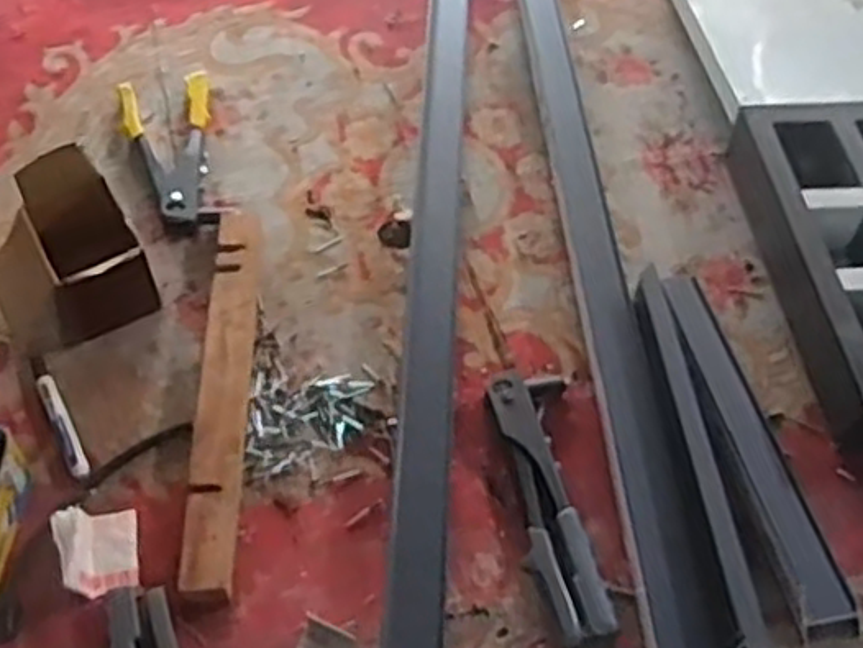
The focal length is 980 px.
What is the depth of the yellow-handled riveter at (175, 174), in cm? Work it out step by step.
Opposite edges: (186, 76), (207, 219)
Physical size ≈ 16.5 cm
Size in the image = sqrt((207 - 186)^2 + (219 - 76)^2) = 145 px
Depth = focal length * physical size / size in the image = 980 * 16.5 / 145 = 111.5 cm
